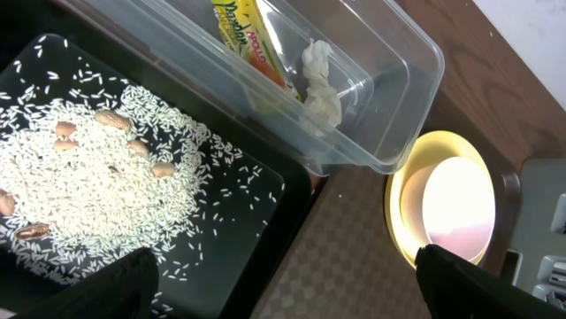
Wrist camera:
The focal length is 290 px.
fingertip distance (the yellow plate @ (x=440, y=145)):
0.35 m
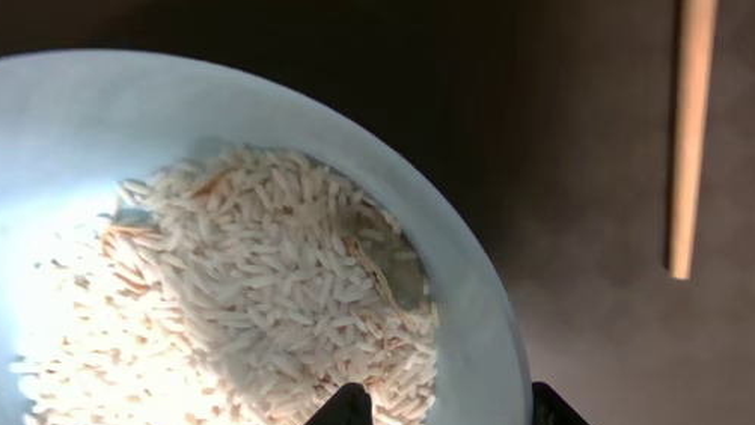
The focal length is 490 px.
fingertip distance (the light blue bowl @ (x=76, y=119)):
0.08 m
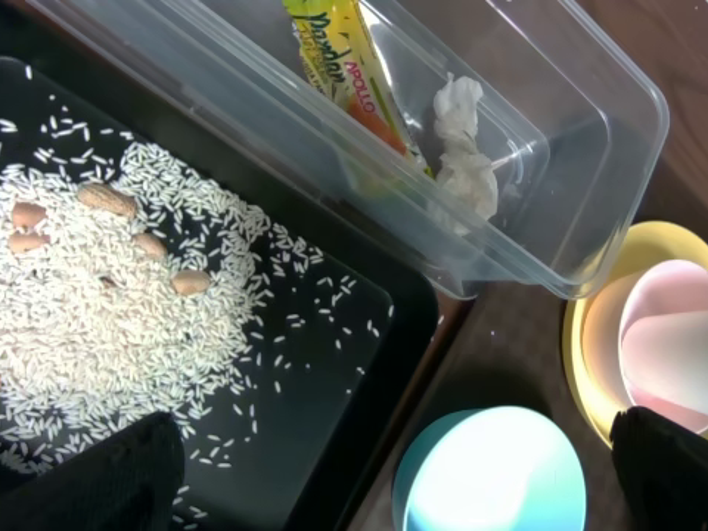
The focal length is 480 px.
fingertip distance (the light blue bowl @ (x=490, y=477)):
0.24 m
